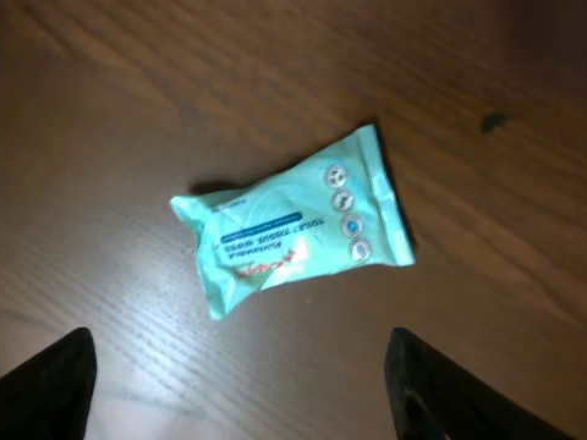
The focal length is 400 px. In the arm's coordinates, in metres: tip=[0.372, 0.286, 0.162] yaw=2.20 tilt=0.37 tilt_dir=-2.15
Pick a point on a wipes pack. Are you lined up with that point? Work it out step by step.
Wipes pack: at (303, 226)
Going straight down, the gripper lands at: (271, 256)
Gap right in the image: about 0.019 m
Gap up in the image: about 0.018 m
Image right, in the arm's axes = (cos(yaw), sin(yaw)) = (cos(2.20), sin(2.20)) = (-0.589, 0.808)
Image up, in the arm's axes = (-sin(yaw), cos(yaw)) = (-0.808, -0.589)
Move = gap right * image right + gap up * image up = 0.019 * (-0.589, 0.808) + 0.018 * (-0.808, -0.589) = (-0.026, 0.005) m
New position = tip + move = (0.372, 0.286) + (-0.026, 0.005) = (0.346, 0.291) m
Distance to move = sqrt((-0.026)^2 + 0.005^2) = 0.026 m
Lined up (within 0.02 m)? 0.026 >= 0.02, so no
